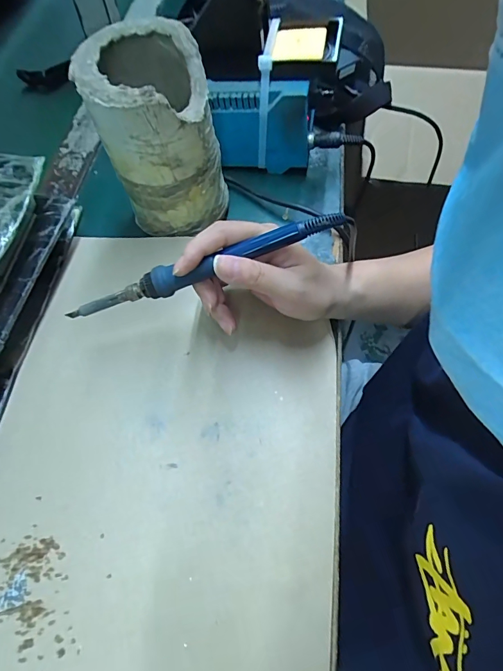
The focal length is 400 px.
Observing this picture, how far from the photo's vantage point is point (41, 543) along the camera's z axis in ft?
0.925

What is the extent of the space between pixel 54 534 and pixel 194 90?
13.87 inches

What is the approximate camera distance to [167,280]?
281mm

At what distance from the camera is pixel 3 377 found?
0.335 meters

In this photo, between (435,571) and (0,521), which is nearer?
(435,571)

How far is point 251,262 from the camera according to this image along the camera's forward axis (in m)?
0.272

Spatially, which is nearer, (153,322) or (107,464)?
(107,464)

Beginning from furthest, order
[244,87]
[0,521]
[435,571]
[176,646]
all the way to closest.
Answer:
[244,87] → [0,521] → [176,646] → [435,571]

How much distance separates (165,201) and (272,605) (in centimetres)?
32.6

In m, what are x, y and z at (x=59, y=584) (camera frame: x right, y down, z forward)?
(-0.131, 0.169, 0.270)

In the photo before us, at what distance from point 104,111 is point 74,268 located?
0.161 metres

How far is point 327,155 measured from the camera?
0.462m

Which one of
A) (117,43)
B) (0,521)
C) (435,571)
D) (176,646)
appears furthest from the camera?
(117,43)

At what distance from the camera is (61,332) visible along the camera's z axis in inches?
14.14

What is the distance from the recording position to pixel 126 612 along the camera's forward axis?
261 mm

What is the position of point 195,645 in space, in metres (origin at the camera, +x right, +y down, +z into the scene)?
(-0.036, 0.197, 0.251)

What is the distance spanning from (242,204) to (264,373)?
0.204m

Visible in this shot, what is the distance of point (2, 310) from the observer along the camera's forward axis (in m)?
0.319

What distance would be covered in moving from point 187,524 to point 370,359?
37.0 centimetres

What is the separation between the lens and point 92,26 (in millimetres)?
556

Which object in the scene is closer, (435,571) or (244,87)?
(435,571)

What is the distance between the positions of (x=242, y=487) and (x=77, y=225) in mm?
317

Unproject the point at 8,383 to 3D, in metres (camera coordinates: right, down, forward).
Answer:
(-0.202, 0.040, 0.329)
